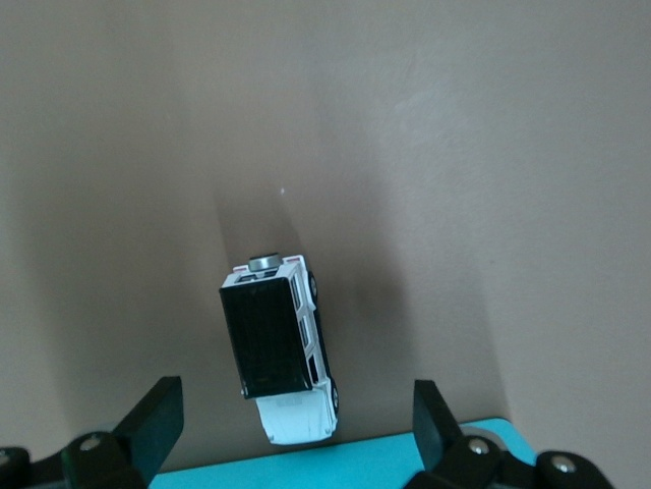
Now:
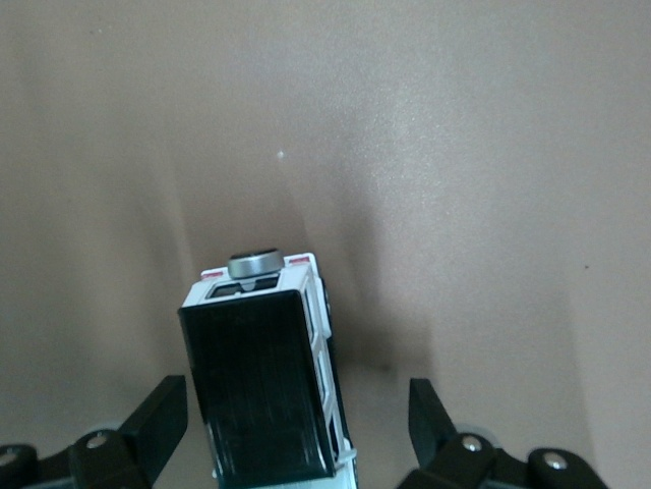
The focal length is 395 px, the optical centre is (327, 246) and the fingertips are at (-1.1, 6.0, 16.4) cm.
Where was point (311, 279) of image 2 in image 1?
[299, 271]
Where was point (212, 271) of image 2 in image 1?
[239, 267]
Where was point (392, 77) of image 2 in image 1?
[354, 138]
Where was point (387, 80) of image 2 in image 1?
[350, 141]
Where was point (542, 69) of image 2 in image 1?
[459, 132]
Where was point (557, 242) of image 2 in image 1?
[470, 247]
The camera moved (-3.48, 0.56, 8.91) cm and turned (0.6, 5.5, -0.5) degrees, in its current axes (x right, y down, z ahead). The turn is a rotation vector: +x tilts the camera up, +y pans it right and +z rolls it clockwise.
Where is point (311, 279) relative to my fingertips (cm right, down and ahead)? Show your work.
Same point in image 1: (299, 271)
Lens distortion: small
Without the rotation = (299, 271) rotated by (-0.6, -5.5, 0.5) degrees = (260, 275)
Disparity in x = 260 − 311 = -51 px
Pixels from centre = 260 − 327 = -67 px
Depth = (focal length × move right − pixels from centre × move ahead) ÷ disparity = (395 × (-3.48) − (-67) × 8.91) ÷ (-51) = (-1374.6 − (-596.97)) ÷ (-51) = -777.63 ÷ (-51) = 15.2 cm
Right of the camera = (x − centre x) × depth ÷ focal length = (311 − 327) × 15.2 ÷ 395 = -0.6 cm
Down from the camera = (y − centre y) × depth ÷ focal length = (279 − 246) × 15.2 ÷ 395 = 1.3 cm
Offset = (right, down, depth) − fingertips = (-0.6, 1.3, 15.2) − (-1.1, 6.0, 16.4) = (0.5, -4.7, -1.2) cm
Between the fingers? no
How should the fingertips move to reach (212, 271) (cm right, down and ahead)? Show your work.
Same point in image 1: (239, 267)
Lens distortion: small
Without the rotation = (239, 267) rotated by (-0.6, -5.5, 0.5) degrees = (198, 271)
Disparity in x = 198 − 212 = -14 px
Pixels from centre = 198 − 327 = -129 px
Depth = (focal length × move right − pixels from centre × move ahead) ÷ disparity = (395 × (-3.48) − (-129) × 8.91) ÷ (-14) = (-1374.6 − (-1149.39)) ÷ (-14) = -225.21 ÷ (-14) = 16.1 cm
Right of the camera = (x − centre x) × depth ÷ focal length = (212 − 327) × 16.1 ÷ 395 = -4.7 cm
Down from the camera = (y − centre y) × depth ÷ focal length = (271 − 246) × 16.1 ÷ 395 = 1.0 cm
Offset = (right, down, depth) − fingertips = (-4.7, 1.0, 16.1) − (-1.1, 6.0, 16.4) = (-3.6, -5.0, -0.3) cm
Between the fingers? no
